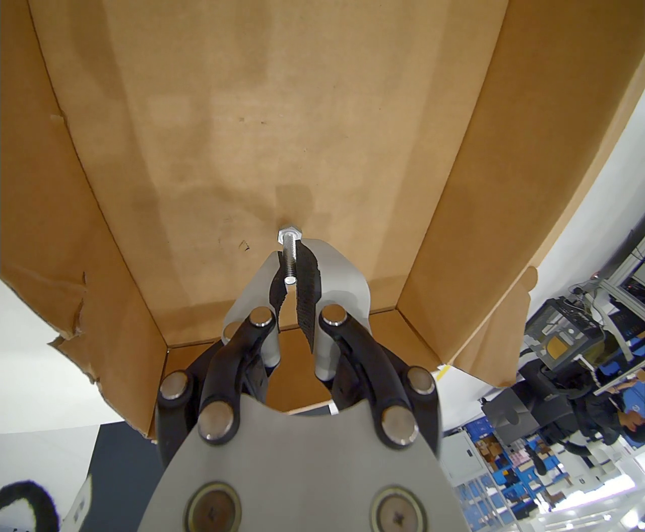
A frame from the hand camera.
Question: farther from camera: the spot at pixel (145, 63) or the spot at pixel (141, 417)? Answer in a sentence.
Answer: The more distant is the spot at pixel (141, 417).

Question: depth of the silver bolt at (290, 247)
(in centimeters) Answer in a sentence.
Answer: I'd estimate 12.9 cm.

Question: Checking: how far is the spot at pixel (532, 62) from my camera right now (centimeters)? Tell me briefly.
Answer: Around 10.1 cm.

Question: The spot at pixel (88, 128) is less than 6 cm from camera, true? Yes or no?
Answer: no

